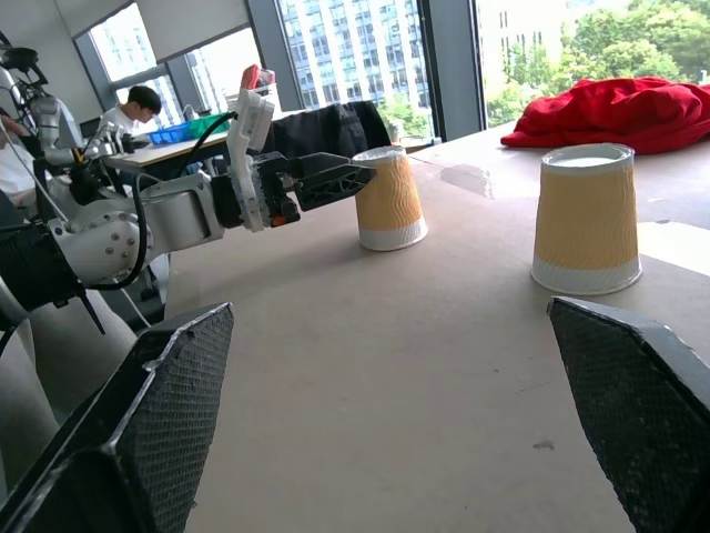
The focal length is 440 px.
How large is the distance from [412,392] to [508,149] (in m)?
0.525

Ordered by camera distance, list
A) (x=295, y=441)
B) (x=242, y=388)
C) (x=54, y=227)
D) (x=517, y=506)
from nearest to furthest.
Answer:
(x=517, y=506) < (x=295, y=441) < (x=242, y=388) < (x=54, y=227)

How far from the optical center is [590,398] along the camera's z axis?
0.086 m

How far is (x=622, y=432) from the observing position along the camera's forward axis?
76 millimetres

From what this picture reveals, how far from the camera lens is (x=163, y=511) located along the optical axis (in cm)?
6.6

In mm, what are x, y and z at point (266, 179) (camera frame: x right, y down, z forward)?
(-70, -75, 379)

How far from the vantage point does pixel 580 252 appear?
0.295 metres

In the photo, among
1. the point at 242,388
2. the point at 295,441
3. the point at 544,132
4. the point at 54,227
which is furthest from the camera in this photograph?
the point at 544,132

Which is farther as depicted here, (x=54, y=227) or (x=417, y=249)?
(x=417, y=249)

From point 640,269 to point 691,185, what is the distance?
0.178 meters

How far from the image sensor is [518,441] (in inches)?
8.10

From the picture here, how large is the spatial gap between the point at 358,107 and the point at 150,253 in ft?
2.946

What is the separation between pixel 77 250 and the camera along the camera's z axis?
1.139 ft

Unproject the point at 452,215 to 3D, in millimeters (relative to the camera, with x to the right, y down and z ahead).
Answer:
(110, -55, 476)

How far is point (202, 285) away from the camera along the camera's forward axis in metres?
0.459

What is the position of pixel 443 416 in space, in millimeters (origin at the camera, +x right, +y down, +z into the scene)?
(49, 77, 229)

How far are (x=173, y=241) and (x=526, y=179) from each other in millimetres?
399

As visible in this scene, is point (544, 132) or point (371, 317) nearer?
point (371, 317)

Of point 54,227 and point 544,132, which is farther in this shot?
point 544,132

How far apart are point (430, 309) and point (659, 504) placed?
256 mm

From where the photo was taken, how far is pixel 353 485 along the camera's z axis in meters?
0.205

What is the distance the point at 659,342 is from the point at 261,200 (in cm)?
34.2

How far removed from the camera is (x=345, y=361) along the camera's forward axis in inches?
11.45
